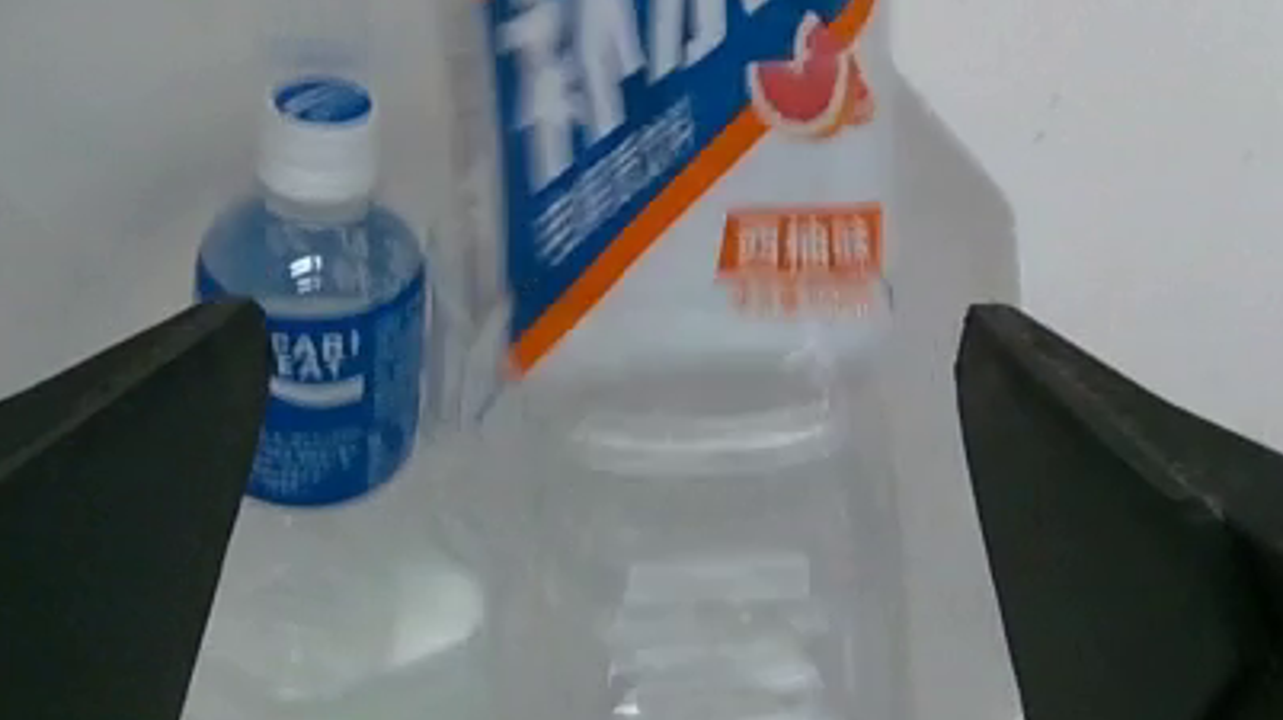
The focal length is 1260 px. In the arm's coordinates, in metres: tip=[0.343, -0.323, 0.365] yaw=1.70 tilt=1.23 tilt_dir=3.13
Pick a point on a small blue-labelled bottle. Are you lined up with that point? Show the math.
Small blue-labelled bottle: pixel (315, 337)
Going straight down, the gripper lands at: (347, 483)
Gap right in the picture ≈ -0.015 m
Gap up in the picture ≈ 0.033 m
Picture right, in the arm's axes = (cos(yaw), sin(yaw)) = (cos(1.70), sin(1.70)) = (-0.129, 0.992)
Picture up, in the arm's axes = (-sin(yaw), cos(yaw)) = (-0.992, -0.129)
Move = gap right × picture right + gap up × picture up = -0.015 × (-0.129, 0.992) + 0.033 × (-0.992, -0.129) = (-0.031, -0.019) m
New position = tip + move = (0.343, -0.323) + (-0.031, -0.019) = (0.312, -0.342) m
Distance to move = √((-0.031)² + (-0.019)²) = 0.036 m
Lined up (within 0.02 m)? 0.036 ≥ 0.02, so no
